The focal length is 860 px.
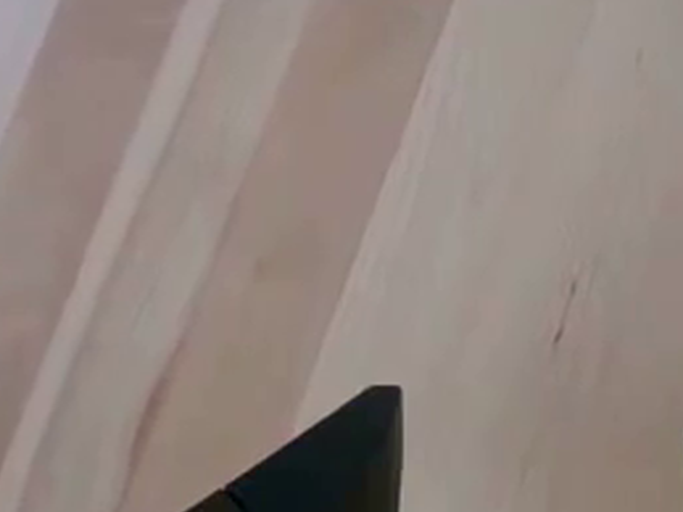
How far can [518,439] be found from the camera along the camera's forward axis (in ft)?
0.889

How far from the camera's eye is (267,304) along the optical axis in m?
0.300

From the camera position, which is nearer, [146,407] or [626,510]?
[626,510]

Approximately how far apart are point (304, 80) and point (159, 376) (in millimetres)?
114

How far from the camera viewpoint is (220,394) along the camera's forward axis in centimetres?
30.0

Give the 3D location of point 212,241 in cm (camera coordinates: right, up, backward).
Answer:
(-4.3, 0.5, -30.8)

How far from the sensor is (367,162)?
0.296 metres

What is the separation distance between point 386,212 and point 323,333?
0.046m

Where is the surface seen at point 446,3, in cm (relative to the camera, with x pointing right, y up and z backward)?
(3.7, 8.7, -29.5)

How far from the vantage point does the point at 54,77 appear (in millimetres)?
331

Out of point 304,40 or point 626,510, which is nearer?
point 626,510

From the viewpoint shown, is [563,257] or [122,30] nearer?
[563,257]

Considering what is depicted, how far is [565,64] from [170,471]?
0.632 ft

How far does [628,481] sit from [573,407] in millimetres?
29

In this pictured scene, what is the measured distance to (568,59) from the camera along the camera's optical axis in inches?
11.10

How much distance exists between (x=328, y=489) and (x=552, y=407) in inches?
8.20

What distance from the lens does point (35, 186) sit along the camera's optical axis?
32.8 cm

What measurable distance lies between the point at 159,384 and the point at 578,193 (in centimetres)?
15.7

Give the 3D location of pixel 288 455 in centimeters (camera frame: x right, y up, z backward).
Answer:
(-0.5, -1.9, -8.5)

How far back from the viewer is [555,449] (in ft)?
0.877

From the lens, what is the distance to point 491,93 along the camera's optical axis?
288mm
